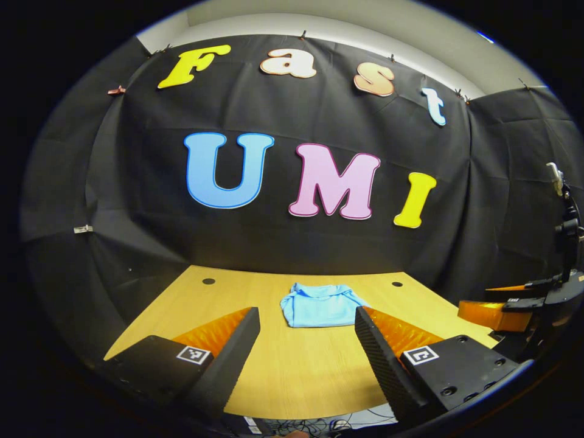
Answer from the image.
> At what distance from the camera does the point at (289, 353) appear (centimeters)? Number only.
36.4
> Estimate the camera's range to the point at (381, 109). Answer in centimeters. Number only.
67.2
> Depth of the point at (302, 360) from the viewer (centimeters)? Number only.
33.9
